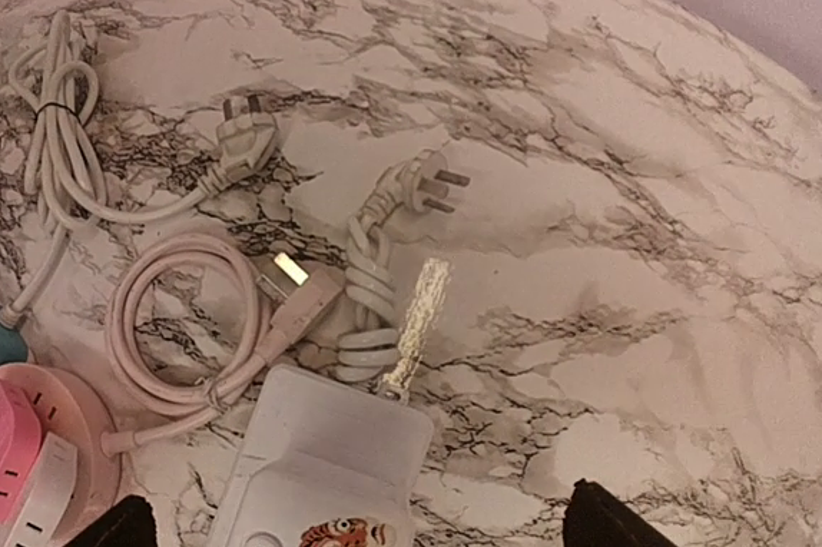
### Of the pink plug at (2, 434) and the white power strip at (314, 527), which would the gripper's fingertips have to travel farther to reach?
The pink plug.

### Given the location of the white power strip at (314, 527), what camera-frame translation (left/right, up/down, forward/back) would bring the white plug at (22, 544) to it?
Right: 12.5 cm / up: 3.3 cm / back: 1.2 cm.

